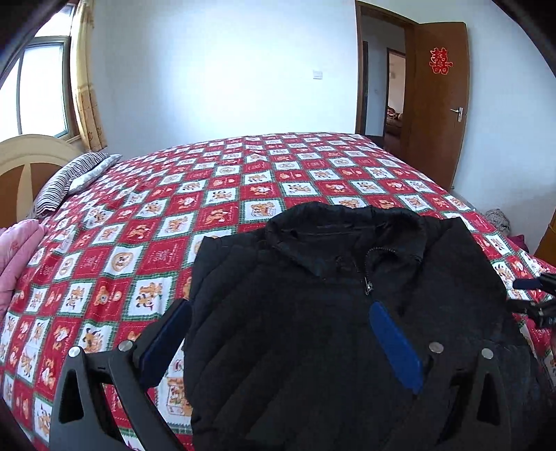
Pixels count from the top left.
What is the distance between the spot at pixel (119, 317) and the bed at (146, 243), measured point to point?
approximately 0.174 m
I want to know how far the spot at pixel (282, 356) is from the black padded jacket at (330, 312).
approximately 0.073 m
Between the spot at pixel (119, 317) and the bed at (146, 243), what's closest to the camera?
the spot at pixel (119, 317)
Let me know the depth of the spot at pixel (192, 73).
approximately 1.311 m
Compute the depth of the spot at pixel (220, 409) in camera coordinates.
approximately 0.124 m
